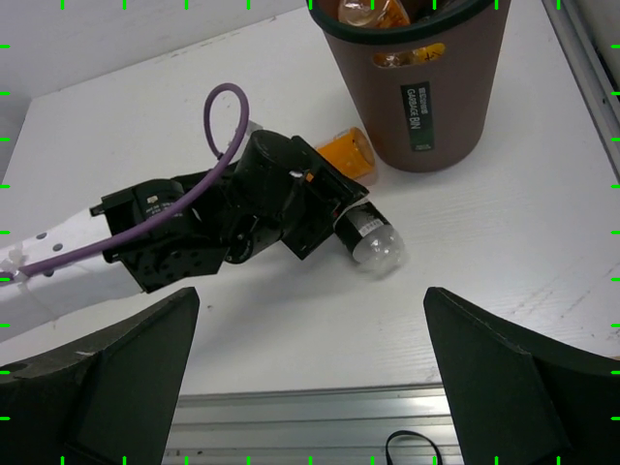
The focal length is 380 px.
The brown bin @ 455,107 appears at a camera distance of 401 mm.
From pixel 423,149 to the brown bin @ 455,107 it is 74 mm.
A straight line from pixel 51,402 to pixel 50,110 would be 1053 mm long.
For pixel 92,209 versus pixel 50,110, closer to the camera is pixel 92,209.
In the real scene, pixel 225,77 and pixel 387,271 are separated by 505 mm, point to point.
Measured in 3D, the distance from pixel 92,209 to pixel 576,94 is 583 mm.
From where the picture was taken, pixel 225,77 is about 733 mm away.
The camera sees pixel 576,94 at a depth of 498 mm.
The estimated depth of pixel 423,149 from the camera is 465 mm.
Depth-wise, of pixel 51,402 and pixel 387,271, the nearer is pixel 51,402.
